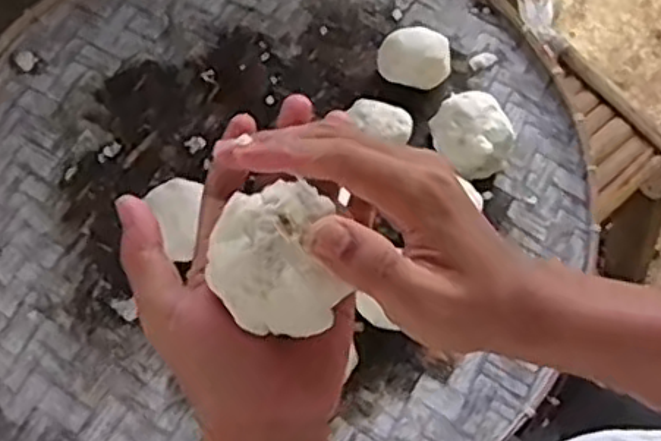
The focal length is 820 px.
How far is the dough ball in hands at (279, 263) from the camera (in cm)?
37.5
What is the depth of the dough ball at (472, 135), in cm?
85.6
